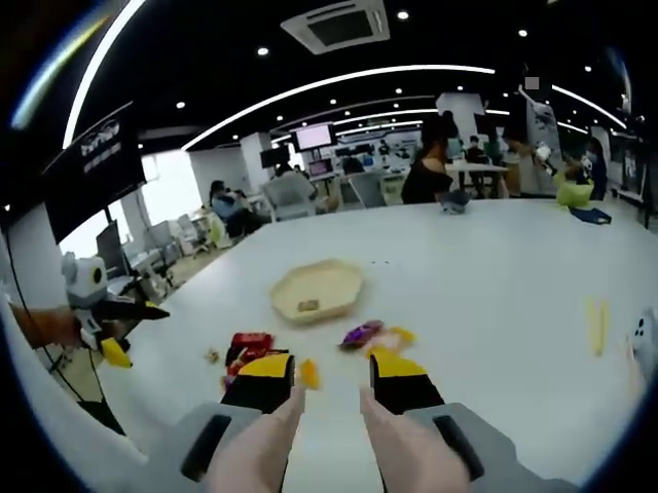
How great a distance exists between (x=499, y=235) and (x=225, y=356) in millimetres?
763

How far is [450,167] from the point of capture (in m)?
2.39

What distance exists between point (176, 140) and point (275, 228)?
5.14 meters

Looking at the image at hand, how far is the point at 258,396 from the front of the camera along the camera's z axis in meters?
0.06

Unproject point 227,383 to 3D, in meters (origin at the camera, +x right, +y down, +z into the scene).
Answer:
(-0.160, 0.197, 0.260)

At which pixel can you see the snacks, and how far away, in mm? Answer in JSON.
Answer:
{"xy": [309, 372], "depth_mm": 268}

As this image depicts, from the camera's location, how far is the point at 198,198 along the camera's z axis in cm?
472.1

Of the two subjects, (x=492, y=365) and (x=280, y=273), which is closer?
(x=492, y=365)

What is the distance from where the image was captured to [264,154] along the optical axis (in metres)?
3.67

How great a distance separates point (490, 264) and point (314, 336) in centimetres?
41.8

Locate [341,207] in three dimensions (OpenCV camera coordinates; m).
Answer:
(0.082, -0.422, 1.940)

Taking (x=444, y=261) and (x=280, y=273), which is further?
(x=280, y=273)

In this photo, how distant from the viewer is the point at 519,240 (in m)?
0.46

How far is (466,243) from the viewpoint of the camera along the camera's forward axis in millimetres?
525

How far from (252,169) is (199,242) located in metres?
2.85

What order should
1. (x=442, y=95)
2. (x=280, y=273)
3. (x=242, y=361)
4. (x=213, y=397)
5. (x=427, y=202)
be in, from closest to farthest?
(x=213, y=397)
(x=242, y=361)
(x=280, y=273)
(x=427, y=202)
(x=442, y=95)

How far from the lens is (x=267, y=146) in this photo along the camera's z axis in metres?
5.52

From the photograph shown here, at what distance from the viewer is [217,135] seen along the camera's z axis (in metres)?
4.59
